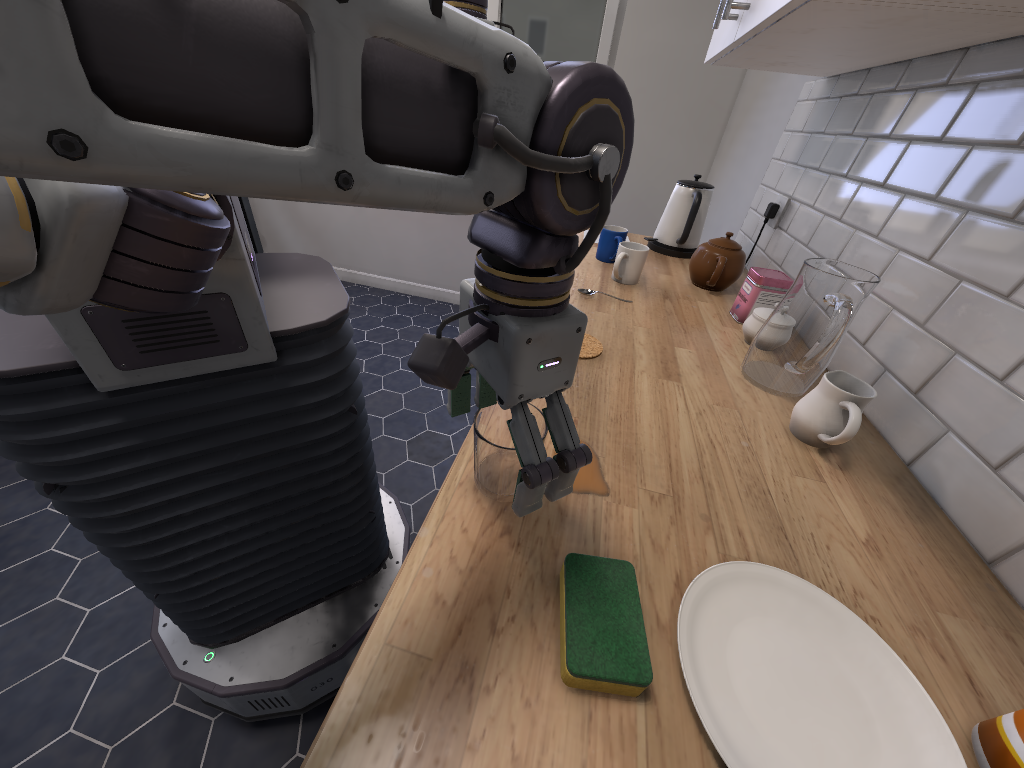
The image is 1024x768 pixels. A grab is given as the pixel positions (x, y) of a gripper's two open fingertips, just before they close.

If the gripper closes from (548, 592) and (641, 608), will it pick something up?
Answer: Yes

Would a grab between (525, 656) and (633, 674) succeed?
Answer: No

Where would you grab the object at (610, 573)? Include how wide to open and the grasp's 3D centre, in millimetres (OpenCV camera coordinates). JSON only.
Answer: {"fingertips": [[546, 623], [650, 653]], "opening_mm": 88, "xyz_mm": [73, 215, 316]}

